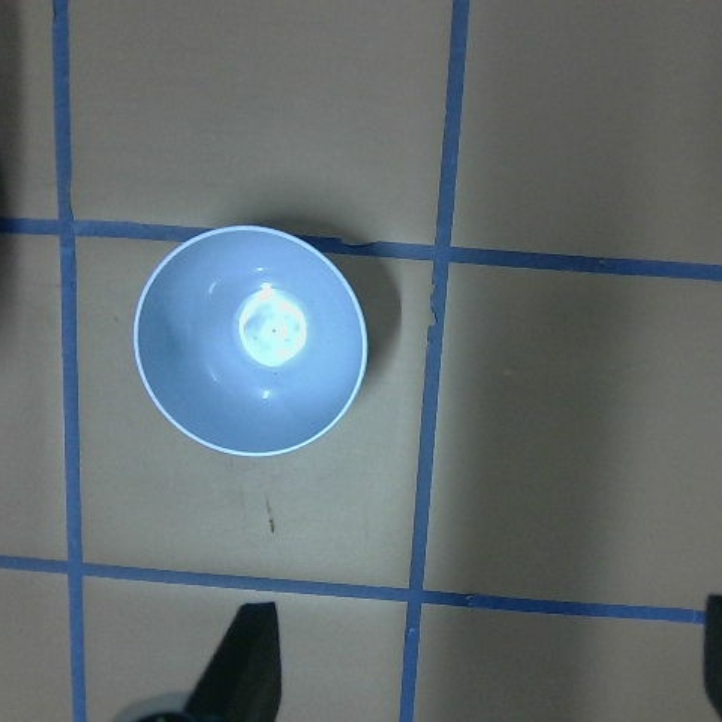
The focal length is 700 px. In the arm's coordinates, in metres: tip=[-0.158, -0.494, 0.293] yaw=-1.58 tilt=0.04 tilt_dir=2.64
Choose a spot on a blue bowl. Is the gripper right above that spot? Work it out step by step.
Blue bowl: at (253, 346)
Going straight down, the gripper lands at: (464, 380)
Gap right in the picture: about -0.135 m
Gap up in the picture: about 0.028 m
Picture right, in the arm's axes = (cos(yaw), sin(yaw)) = (cos(-1.58), sin(-1.58)) = (-0.009, -1.000)
Picture up, in the arm's axes = (-sin(yaw), cos(yaw)) = (1.000, -0.009)
Move = gap right * picture right + gap up * picture up = -0.135 * (-0.009, -1.000) + 0.028 * (1.000, -0.009) = (0.029, 0.135) m
Goal = tip + move = (-0.158, -0.494) + (0.029, 0.135) = (-0.129, -0.359) m
Distance to move = sqrt(0.029^2 + 0.135^2) = 0.138 m
Lined up (within 0.02 m)? 0.138 >= 0.02, so no
